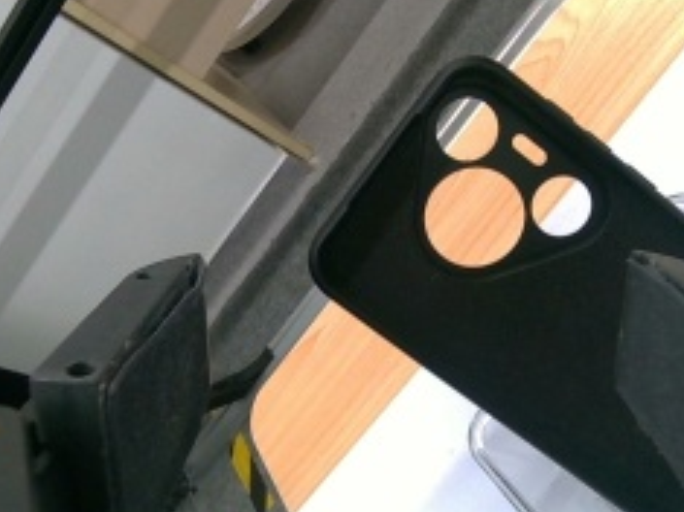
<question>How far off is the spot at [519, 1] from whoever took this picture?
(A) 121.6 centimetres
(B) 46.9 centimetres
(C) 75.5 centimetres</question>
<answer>A</answer>
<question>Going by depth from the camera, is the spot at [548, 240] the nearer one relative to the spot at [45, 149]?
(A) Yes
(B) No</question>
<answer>A</answer>
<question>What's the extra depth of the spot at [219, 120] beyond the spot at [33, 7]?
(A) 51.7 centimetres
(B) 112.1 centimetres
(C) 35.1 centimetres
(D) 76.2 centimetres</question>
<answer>A</answer>
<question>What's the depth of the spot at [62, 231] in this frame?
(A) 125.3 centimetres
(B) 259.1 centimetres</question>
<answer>A</answer>
